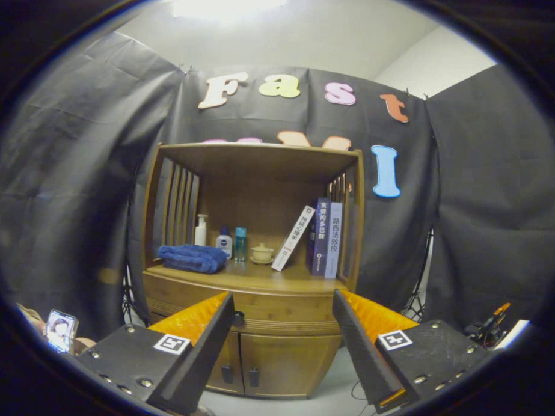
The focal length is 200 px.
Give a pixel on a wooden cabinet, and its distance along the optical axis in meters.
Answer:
(255,283), 0.461 meters

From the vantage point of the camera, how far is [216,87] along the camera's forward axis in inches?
36.82

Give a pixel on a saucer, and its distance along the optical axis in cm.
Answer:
(261, 253), 66.6 cm

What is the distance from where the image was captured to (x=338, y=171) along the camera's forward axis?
595mm

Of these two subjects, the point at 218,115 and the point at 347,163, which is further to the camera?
the point at 218,115

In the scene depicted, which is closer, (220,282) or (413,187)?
(220,282)

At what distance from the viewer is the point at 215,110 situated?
2.969ft

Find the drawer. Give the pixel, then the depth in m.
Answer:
(285, 309), 0.397 m

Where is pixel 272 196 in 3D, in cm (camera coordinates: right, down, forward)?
(-2.0, -5.5, 80.1)

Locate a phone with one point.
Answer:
(61,330)

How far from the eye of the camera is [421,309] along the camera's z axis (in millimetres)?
841

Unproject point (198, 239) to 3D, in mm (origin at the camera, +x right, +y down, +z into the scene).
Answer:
(-301, 134, 699)

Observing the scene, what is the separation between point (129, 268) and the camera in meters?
0.749

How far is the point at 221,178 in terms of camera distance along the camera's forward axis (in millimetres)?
811

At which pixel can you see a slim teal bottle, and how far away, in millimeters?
(239,243), 696 millimeters

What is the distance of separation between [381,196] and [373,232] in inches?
7.93

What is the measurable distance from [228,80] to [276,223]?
105.2 cm

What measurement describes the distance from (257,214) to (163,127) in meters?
0.769

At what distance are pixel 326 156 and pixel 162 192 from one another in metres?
0.772

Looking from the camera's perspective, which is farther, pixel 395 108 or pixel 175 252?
pixel 395 108

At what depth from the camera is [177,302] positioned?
39.5 cm

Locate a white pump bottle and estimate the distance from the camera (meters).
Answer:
(201,230), 0.706 meters

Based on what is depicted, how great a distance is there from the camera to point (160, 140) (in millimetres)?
845
